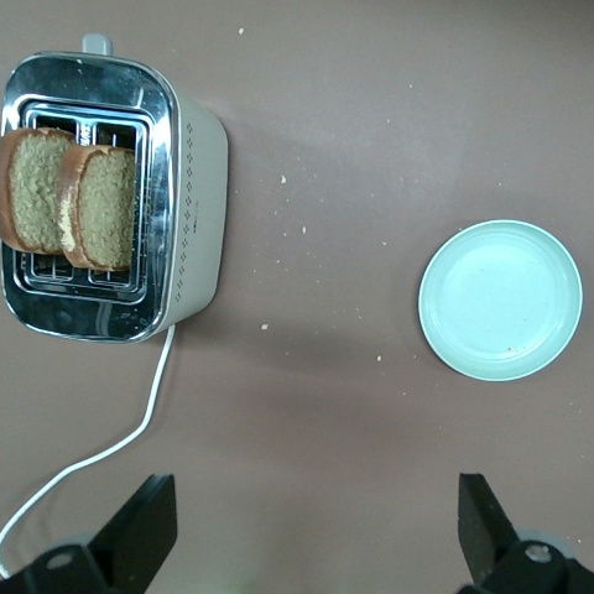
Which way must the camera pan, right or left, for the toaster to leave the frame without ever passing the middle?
right
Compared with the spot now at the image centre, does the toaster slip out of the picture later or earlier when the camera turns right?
earlier
